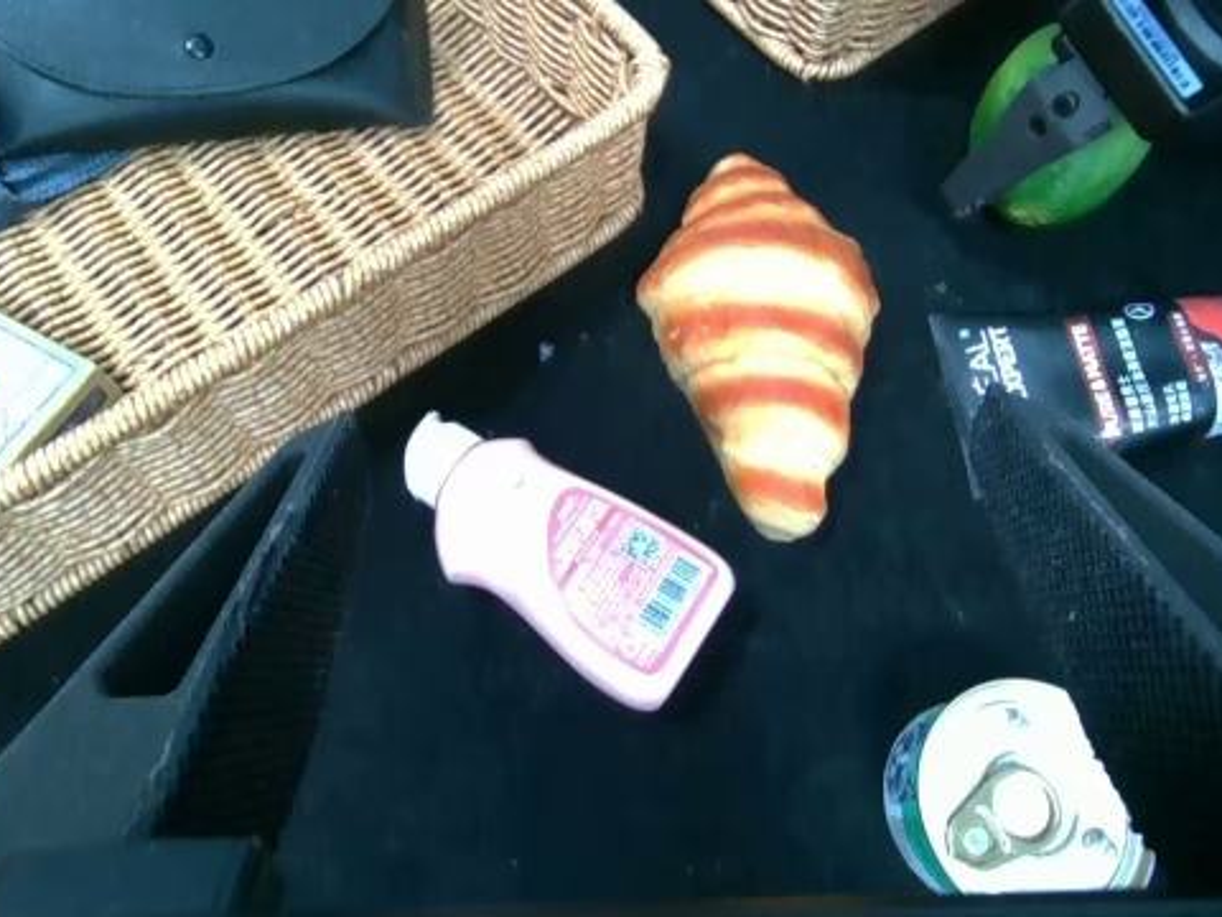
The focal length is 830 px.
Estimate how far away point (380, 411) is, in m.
0.297
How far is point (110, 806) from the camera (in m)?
0.062
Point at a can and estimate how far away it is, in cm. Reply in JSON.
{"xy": [1006, 813], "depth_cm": 22.5}
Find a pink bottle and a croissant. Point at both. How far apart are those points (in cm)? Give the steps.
Pink bottle: pixel (599, 571), depth ≈ 24.9 cm
Croissant: pixel (757, 296), depth ≈ 27.3 cm
Offset in the image plane ≈ 10.2 cm
Depth offset = 27.3 − 24.9 = 2.4 cm
Straight-line distance = √(offset in the image plane² + depth offset²) = √(10.2² + 2.4²) = 10.5 cm
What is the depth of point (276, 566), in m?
0.086
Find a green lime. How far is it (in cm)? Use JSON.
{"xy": [1073, 182], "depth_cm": 30.8}
